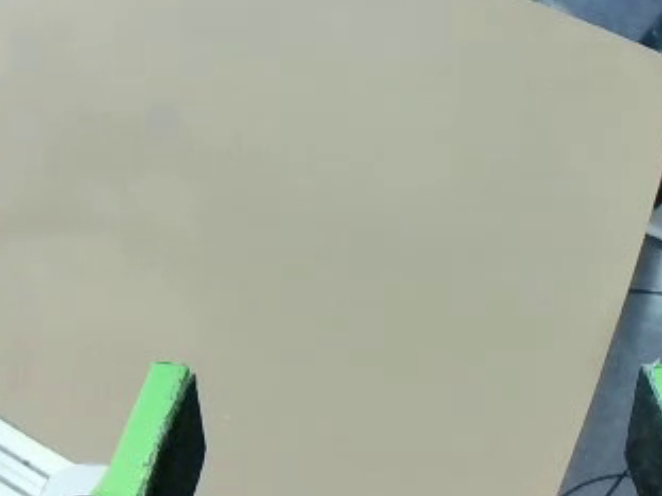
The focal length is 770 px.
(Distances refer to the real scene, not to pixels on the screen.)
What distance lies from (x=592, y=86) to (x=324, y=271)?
1.065 ft

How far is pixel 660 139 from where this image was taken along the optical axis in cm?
70.2

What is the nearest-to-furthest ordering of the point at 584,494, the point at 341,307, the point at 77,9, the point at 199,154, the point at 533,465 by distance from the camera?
1. the point at 533,465
2. the point at 341,307
3. the point at 199,154
4. the point at 77,9
5. the point at 584,494

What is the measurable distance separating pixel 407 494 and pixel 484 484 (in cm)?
6.3

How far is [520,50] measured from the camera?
0.74 metres

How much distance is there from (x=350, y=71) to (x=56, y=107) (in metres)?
0.30

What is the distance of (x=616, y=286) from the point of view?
65.6cm

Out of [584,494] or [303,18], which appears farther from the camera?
[584,494]

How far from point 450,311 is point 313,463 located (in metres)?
0.17

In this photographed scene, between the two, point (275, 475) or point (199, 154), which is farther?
point (199, 154)

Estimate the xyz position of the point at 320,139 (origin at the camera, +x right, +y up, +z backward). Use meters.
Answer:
(-0.010, 0.100, -0.709)

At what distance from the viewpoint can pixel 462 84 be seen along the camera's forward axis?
0.72 metres

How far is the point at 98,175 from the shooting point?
27.72 inches

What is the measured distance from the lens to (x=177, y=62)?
0.74 meters

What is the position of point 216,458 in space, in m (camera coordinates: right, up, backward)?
(-0.097, -0.174, -0.619)

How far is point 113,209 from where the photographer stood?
0.69m

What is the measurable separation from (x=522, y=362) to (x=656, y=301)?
1052mm

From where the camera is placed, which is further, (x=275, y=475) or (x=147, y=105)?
(x=147, y=105)

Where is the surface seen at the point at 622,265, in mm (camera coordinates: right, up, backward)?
(262, -19, -663)

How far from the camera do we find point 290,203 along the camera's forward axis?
0.69m

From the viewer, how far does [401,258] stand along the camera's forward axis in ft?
2.20

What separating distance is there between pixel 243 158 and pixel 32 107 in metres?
0.23

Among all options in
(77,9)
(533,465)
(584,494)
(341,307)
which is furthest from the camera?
(584,494)
